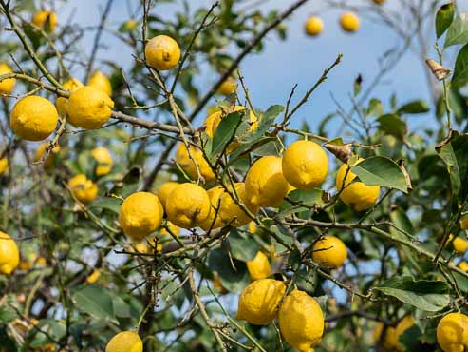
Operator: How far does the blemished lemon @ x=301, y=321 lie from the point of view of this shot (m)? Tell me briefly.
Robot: Seen from the camera, the blemished lemon @ x=301, y=321 lies at a depth of 1.366 metres.
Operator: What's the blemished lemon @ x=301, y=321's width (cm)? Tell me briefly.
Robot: Width-wise, the blemished lemon @ x=301, y=321 comes in at 5.4 centimetres.
